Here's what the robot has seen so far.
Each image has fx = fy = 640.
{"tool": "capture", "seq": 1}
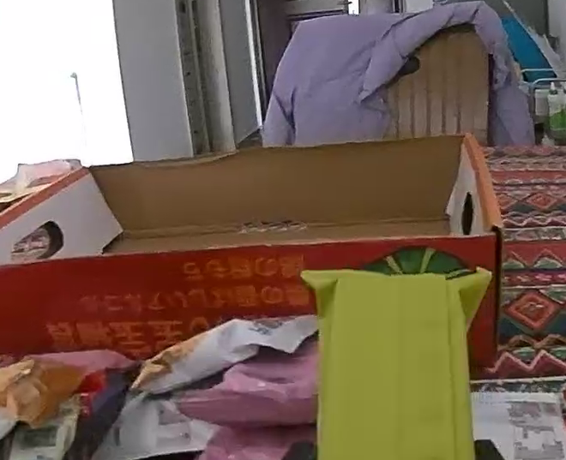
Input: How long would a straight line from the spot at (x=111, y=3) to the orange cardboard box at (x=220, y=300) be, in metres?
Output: 2.84 m
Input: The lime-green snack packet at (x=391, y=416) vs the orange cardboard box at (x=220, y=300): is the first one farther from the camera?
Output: nope
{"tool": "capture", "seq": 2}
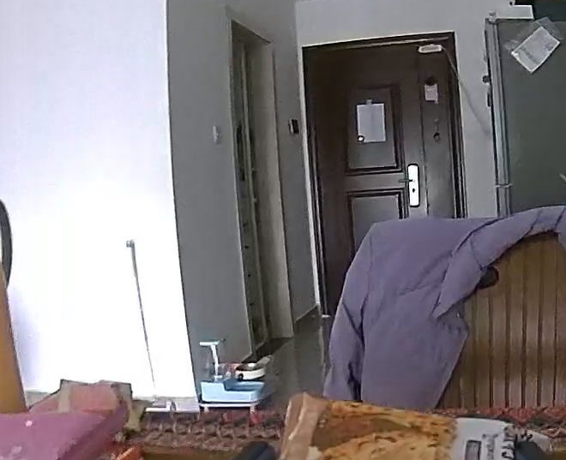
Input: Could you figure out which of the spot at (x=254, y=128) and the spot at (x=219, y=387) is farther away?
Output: the spot at (x=254, y=128)
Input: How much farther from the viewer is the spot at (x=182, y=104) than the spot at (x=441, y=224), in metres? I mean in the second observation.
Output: 1.81 m
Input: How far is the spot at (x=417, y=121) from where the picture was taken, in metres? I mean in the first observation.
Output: 1.27 m
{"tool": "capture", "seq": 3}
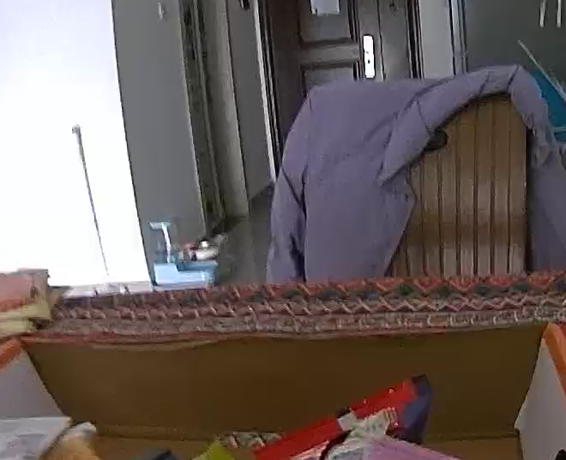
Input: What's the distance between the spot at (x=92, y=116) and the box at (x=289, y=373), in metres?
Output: 2.66 m
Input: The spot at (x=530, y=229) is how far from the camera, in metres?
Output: 1.09 m
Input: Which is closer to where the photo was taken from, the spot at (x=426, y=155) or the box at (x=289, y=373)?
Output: the box at (x=289, y=373)
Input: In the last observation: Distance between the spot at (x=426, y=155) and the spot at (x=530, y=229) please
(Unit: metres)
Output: 0.23 m
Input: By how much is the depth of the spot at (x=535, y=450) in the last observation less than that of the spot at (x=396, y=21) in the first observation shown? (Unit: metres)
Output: 1.00 m
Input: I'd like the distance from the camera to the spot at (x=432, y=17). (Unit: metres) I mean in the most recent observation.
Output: 4.40 m
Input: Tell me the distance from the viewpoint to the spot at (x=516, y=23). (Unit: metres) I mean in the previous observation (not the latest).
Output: 2.85 m
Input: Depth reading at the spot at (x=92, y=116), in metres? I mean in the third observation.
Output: 2.79 m
